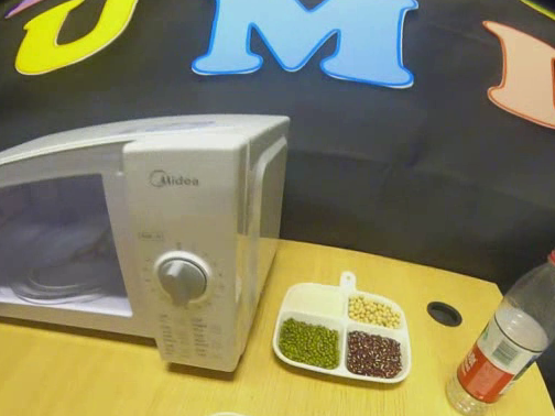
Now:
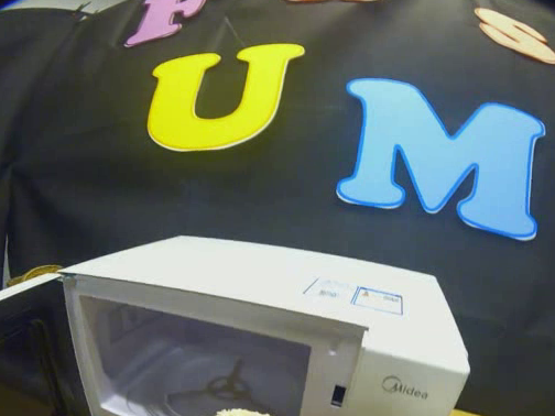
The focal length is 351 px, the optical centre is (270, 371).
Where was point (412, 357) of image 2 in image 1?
[172, 147]
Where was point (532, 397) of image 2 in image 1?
[432, 238]
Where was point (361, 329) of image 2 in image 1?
[129, 142]
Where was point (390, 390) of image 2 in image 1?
[159, 184]
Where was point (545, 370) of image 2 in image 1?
[442, 208]
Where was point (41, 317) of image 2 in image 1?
out of view
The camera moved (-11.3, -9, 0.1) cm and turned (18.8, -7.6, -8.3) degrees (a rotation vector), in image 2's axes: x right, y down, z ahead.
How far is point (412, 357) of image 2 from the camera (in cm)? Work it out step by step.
Same point in image 1: (172, 147)
Lens distortion: too large to triangulate
Depth ≈ 22.3 cm
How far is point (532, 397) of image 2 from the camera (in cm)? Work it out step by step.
Same point in image 1: (432, 238)
Lens distortion: too large to triangulate
Depth ≈ 49.8 cm
